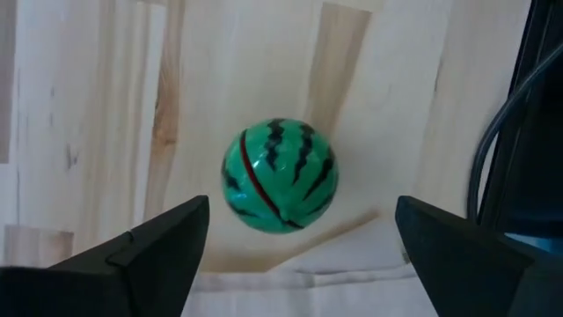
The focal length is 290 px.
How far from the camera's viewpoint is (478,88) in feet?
0.62

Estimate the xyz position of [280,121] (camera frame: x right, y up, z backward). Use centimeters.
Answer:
(-0.2, 1.9, -14.1)

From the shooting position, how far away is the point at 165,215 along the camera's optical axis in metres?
0.09

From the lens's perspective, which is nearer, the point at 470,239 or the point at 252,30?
the point at 470,239

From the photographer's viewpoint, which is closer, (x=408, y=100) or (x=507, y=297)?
(x=507, y=297)

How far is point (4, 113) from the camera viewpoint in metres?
0.17

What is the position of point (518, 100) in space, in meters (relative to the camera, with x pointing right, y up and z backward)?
(0.152, 0.039, -0.183)

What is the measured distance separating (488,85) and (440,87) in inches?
1.32

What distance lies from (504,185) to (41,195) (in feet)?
1.00

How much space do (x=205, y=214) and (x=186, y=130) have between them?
0.317ft

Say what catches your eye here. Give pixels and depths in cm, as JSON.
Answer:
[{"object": "beige cloth", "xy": [290, 281], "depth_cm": 20.0}, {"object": "striped green watermelon ball", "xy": [281, 176], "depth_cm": 12.8}]

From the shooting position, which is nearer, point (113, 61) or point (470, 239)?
point (470, 239)

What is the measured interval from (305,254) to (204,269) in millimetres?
71

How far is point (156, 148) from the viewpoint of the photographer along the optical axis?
18.3 cm

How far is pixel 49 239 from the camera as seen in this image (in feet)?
0.61

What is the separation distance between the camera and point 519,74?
0.18 m

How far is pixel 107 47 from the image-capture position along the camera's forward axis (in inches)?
6.83

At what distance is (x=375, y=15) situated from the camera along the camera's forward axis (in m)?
0.18
